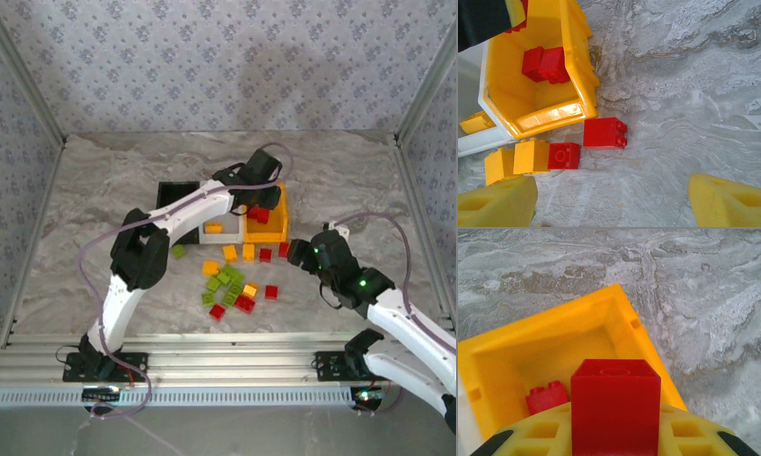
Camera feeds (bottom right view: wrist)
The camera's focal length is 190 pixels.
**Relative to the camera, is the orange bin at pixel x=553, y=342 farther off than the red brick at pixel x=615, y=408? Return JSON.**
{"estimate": true}

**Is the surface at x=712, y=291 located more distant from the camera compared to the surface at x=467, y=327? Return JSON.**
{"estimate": true}

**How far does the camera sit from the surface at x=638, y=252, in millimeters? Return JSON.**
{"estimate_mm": 240}

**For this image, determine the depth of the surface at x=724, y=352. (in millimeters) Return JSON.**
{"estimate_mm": 230}

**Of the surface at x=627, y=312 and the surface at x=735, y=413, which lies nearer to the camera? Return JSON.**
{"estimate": "surface at x=627, y=312"}

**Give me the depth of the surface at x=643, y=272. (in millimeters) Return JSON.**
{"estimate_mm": 236}

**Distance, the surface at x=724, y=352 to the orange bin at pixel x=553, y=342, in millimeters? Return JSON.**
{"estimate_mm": 204}

